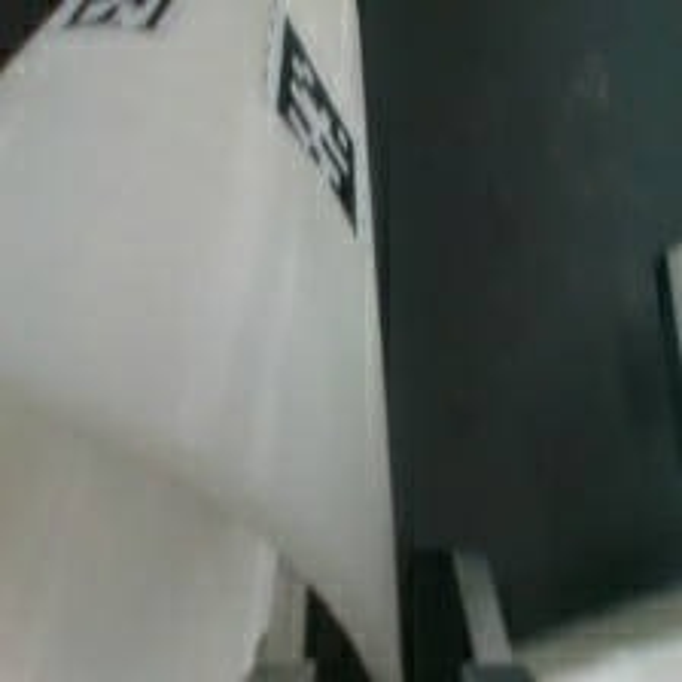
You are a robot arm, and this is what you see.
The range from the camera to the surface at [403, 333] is 0.215 m.
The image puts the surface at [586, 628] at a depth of 0.207 m.
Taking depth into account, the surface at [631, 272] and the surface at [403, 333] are 0.105 m apart.
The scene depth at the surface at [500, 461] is 0.214 m.
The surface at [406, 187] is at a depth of 0.217 m.
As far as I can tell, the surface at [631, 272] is 0.219 m from the camera.
